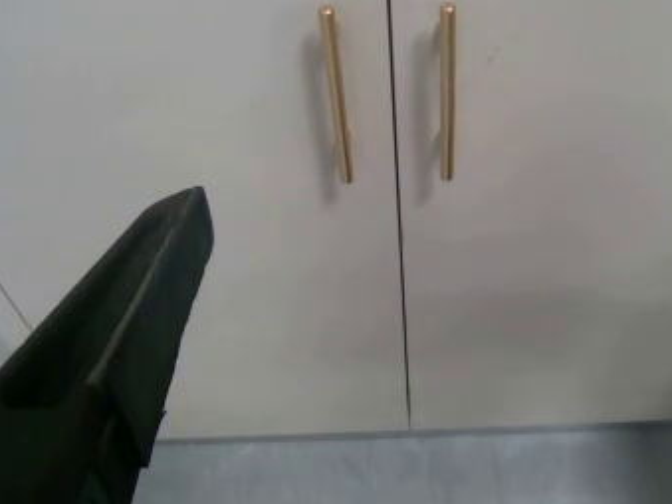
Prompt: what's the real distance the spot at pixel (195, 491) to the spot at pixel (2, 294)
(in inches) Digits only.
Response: 17.4

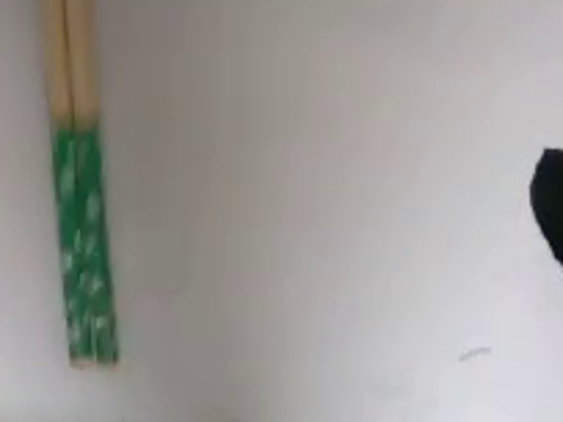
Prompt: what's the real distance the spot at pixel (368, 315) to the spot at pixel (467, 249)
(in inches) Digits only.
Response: 1.5

